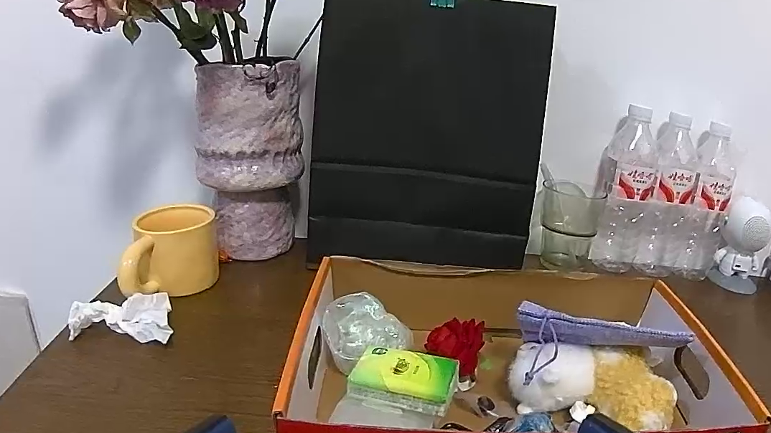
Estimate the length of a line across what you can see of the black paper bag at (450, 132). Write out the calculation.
Physical size ≈ 25.2 cm
Opposite edges: (312, 122), (542, 140)
Apparent size = √((542 - 312)² + (140 - 122)²) = 231 px
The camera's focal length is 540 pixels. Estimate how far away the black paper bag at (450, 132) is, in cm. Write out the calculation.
Depth = focal length · physical size / apparent size = 540 · 25.2 / 231 = 58.9 cm
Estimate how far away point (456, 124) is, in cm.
56.2
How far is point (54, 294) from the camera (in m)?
0.80
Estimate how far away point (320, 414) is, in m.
0.40
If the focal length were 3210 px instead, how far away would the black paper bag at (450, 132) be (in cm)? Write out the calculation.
Depth = focal length · physical size / apparent size = 3210 · 25.2 / 231 = 350.2 cm
